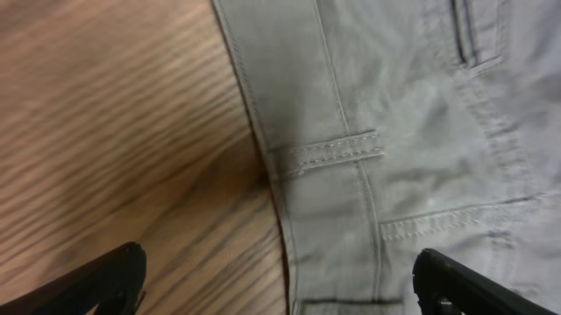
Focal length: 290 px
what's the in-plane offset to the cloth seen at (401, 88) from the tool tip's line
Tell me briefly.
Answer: Approximately 2.2 inches right and 1.7 inches up.
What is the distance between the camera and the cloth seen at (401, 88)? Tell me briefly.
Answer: Somewhere near 5.1 inches.
